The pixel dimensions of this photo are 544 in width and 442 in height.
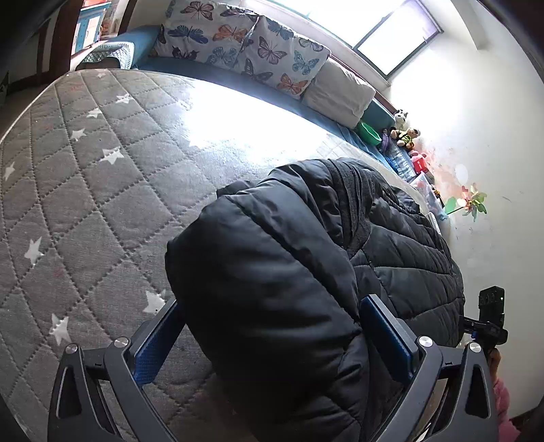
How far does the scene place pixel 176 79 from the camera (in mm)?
289

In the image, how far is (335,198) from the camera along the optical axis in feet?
0.598

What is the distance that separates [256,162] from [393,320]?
0.857ft

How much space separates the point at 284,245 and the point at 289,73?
2029 mm

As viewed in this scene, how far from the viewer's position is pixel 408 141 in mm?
2036

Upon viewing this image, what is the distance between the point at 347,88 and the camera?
64.96 inches

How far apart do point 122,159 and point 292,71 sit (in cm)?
194.4

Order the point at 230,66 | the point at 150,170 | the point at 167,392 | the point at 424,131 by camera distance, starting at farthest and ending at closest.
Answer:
the point at 424,131, the point at 230,66, the point at 150,170, the point at 167,392

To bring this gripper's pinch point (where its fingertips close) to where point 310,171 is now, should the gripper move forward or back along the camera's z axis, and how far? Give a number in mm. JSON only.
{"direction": "forward", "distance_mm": 44}

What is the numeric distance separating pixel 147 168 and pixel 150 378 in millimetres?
209

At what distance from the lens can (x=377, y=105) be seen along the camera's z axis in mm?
1923

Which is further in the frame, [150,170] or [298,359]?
[150,170]

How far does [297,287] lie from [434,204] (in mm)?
2196

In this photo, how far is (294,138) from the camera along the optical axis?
1.223 ft

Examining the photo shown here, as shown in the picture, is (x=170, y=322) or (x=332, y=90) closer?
(x=170, y=322)

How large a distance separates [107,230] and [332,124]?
207.0 centimetres

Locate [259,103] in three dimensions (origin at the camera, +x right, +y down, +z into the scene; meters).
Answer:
(-0.030, -0.290, 0.380)

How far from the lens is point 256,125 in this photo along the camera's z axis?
328mm

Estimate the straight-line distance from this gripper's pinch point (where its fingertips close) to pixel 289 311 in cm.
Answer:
4.7

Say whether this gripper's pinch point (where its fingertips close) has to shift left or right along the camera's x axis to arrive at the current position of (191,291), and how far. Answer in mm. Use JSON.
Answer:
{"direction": "left", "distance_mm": 38}

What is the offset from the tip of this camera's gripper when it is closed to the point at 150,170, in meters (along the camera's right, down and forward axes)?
(-0.137, -0.109, 0.062)

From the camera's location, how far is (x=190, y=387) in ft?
0.399

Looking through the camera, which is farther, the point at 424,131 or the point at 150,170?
the point at 424,131

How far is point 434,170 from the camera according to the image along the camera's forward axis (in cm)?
182.1

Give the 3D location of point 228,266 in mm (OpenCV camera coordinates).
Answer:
(-20, 13, 88)

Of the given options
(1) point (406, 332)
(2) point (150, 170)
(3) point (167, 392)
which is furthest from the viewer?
(2) point (150, 170)

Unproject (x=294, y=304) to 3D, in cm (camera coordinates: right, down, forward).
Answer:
(0.9, 2.9, 8.6)
